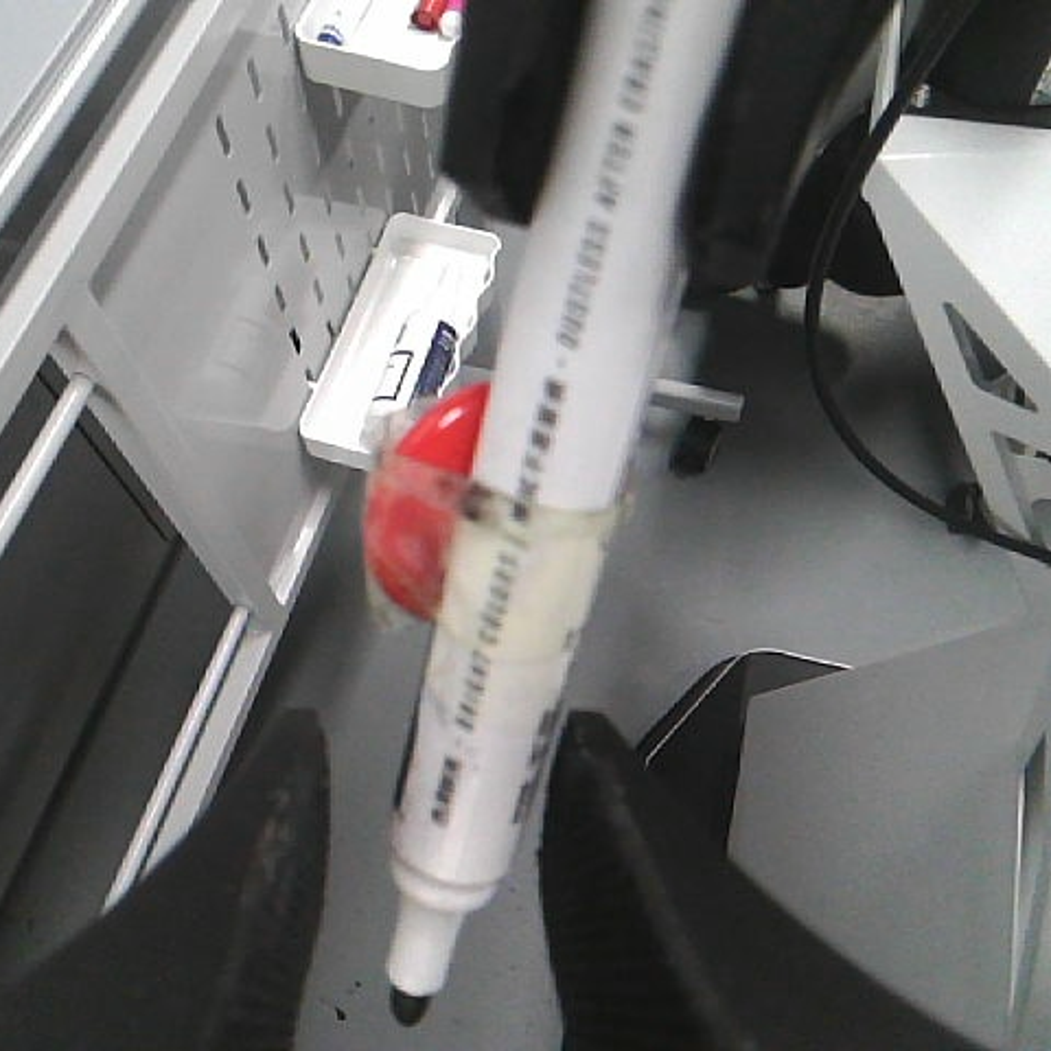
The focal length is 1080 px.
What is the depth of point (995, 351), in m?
0.452
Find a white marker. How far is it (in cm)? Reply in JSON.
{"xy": [596, 285], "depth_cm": 7.9}
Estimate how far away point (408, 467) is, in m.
0.093
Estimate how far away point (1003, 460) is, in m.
0.489
